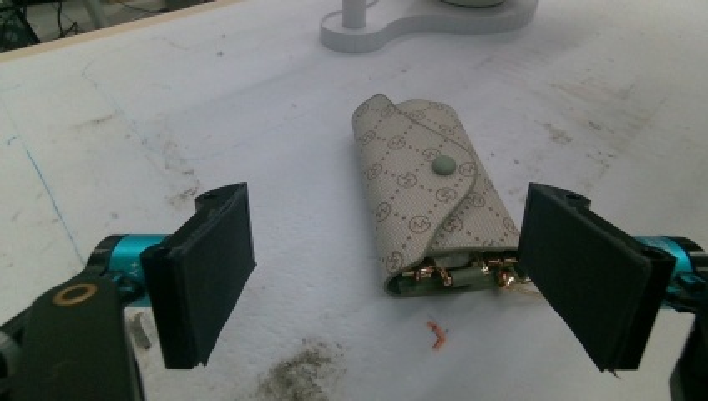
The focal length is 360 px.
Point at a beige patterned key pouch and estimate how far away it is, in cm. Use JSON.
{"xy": [446, 233], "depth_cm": 14.1}
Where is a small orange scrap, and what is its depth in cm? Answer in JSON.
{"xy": [433, 326], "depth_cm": 14.0}
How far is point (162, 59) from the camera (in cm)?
28.8
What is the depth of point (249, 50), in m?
0.302
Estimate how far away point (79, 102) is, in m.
0.242
